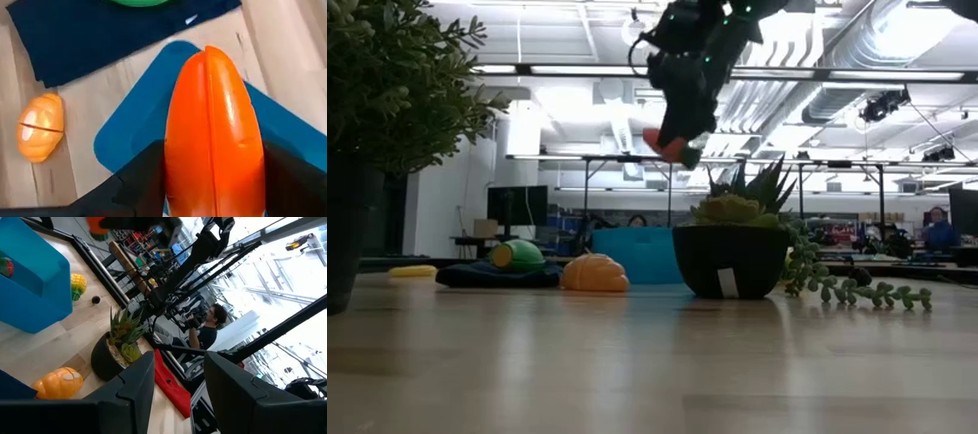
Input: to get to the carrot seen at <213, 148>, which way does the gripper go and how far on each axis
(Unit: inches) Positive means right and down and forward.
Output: (-0.1, -0.6, -0.9)
